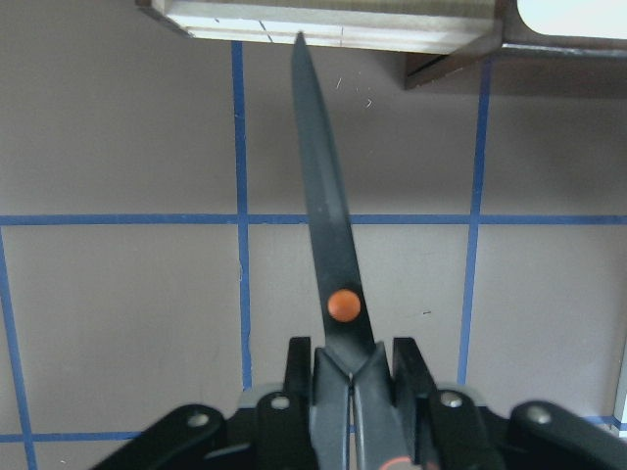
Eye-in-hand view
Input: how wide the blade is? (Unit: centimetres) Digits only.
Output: 1.3
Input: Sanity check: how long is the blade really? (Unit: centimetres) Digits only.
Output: 10.6
